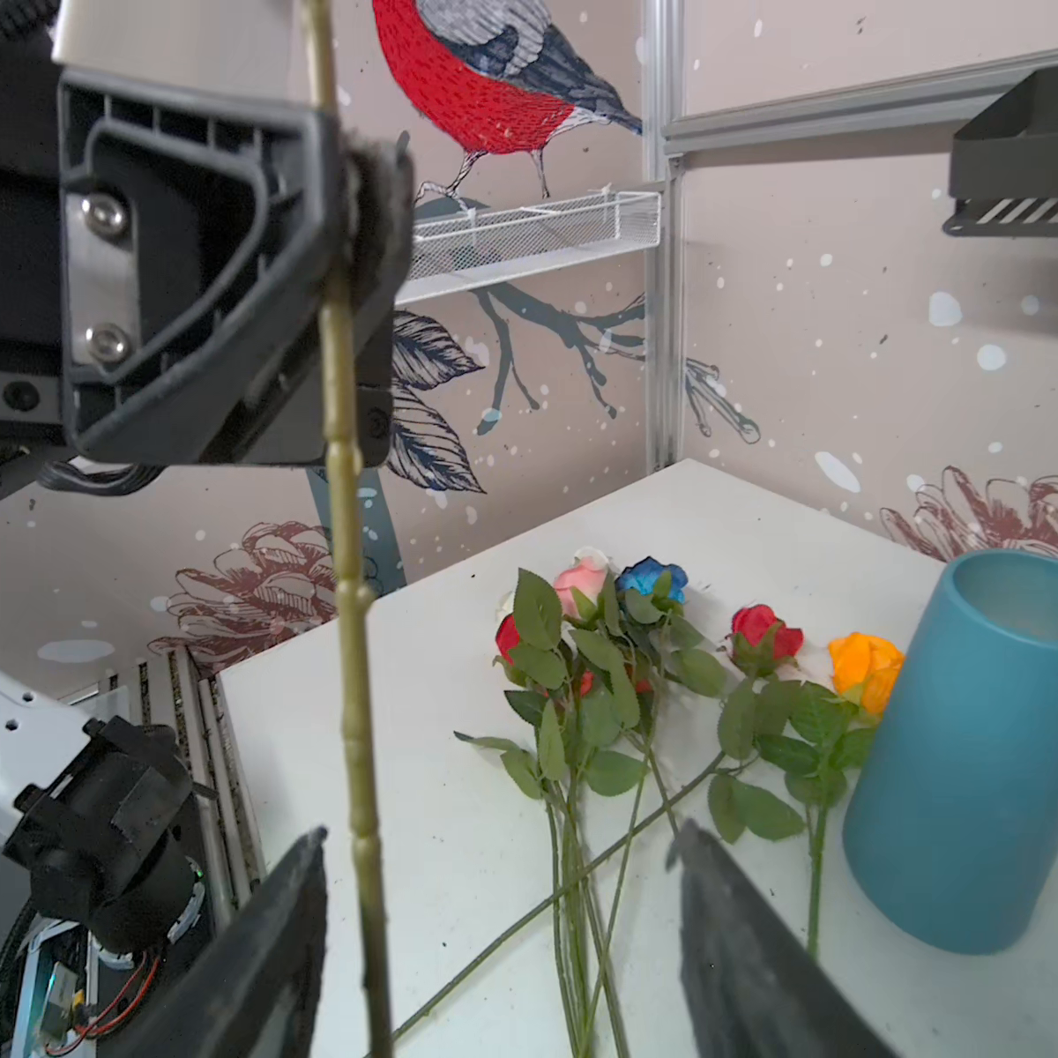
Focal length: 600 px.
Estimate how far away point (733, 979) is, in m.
0.072
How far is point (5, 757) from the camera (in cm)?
32.8
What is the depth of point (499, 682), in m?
0.577
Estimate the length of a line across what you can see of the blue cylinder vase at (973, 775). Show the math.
Physical size ≈ 21.9 cm
Opposite edges: (913, 935), (1055, 560)
Size in pixels = √((1055 - 913)² + (935 - 560)²) = 401 px
